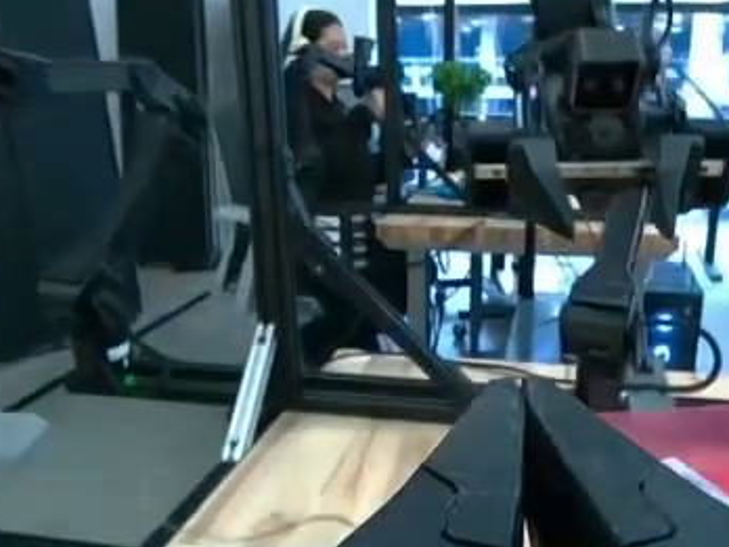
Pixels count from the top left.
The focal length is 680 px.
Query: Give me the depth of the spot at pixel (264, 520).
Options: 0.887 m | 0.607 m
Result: 0.607 m
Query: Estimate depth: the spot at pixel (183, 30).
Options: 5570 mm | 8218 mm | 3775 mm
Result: 3775 mm
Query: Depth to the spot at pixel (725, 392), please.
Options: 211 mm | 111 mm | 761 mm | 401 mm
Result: 761 mm
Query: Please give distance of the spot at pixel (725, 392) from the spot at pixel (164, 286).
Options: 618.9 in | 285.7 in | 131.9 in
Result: 131.9 in
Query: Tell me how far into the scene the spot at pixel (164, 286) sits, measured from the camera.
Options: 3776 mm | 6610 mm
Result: 3776 mm
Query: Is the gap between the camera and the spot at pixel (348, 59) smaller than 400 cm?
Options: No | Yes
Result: Yes
